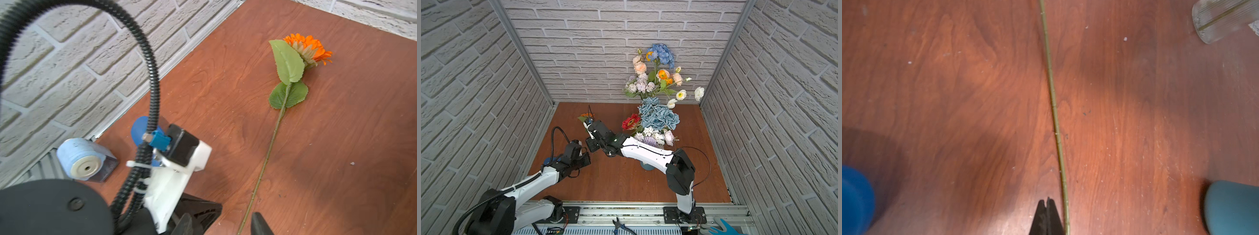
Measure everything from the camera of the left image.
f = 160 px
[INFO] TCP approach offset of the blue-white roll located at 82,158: 184 mm
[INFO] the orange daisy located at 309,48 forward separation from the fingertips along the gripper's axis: 283 mm
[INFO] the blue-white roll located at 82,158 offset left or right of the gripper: Left: 251 mm
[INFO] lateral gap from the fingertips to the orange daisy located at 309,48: Right: 175 mm
